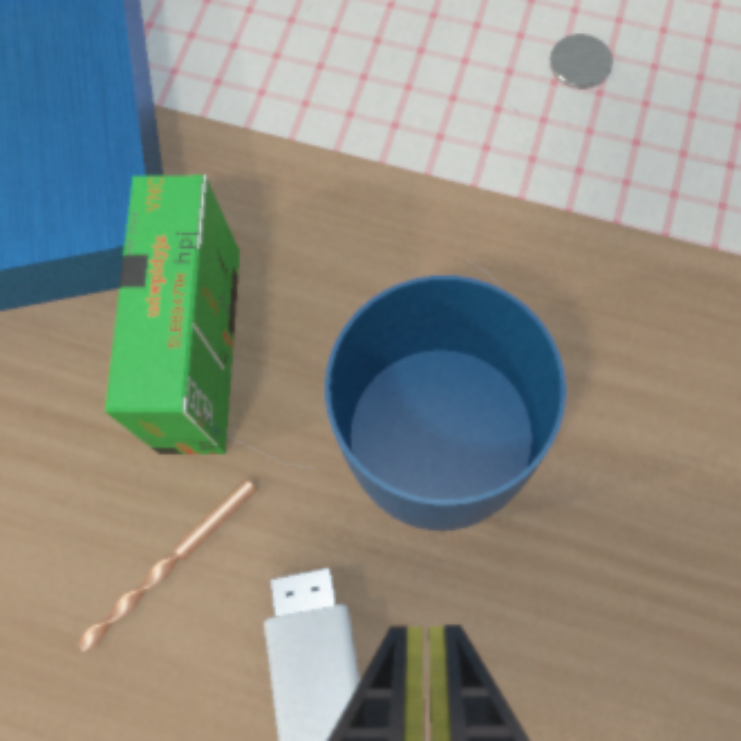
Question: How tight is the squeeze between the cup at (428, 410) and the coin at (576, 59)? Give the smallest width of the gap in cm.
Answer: 9.4 cm

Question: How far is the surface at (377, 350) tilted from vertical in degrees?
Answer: 2 degrees

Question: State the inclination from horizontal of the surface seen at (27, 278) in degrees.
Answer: 90 degrees

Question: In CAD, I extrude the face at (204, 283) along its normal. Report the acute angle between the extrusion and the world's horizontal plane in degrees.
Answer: 1 degree

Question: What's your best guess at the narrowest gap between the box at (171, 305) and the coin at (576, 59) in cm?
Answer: 11.0 cm

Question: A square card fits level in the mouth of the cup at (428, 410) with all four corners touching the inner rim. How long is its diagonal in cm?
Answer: 4.8 cm

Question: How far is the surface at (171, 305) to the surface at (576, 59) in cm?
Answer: 14.8 cm

